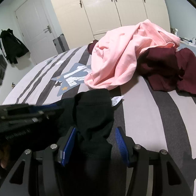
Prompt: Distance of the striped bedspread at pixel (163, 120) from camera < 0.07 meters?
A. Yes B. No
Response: B

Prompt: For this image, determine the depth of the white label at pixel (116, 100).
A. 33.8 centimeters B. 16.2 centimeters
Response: B

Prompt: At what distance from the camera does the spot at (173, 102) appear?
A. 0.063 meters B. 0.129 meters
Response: B

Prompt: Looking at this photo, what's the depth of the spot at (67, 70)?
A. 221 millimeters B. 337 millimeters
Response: B

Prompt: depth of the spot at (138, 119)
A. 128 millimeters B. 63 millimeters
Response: A

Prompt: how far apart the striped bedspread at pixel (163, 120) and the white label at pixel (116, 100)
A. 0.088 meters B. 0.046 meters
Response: A

